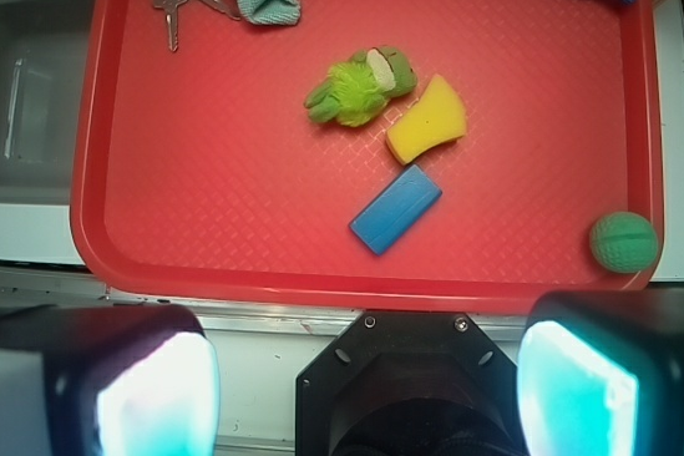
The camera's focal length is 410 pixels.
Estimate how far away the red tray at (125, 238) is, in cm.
29.8
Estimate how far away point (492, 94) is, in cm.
29.9
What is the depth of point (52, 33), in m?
0.316
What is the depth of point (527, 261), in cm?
28.7
